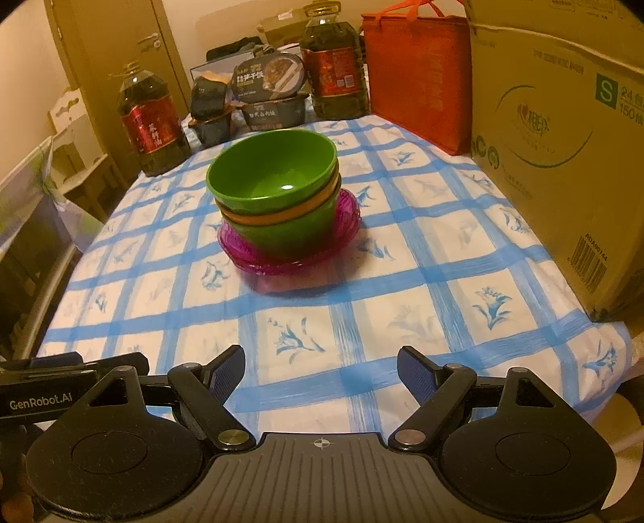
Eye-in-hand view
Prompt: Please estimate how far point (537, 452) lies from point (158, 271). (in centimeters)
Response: My estimate is 50.2 centimeters.

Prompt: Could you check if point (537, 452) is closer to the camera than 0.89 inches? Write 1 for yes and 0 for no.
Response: 0

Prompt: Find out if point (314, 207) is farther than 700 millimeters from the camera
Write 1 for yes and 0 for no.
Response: 0

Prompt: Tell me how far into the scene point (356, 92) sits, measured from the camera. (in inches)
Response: I'd say 26.7 inches.

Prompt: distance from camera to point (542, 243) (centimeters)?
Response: 34.2 centimeters.

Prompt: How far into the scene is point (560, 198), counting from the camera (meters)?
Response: That's 0.275 meters.

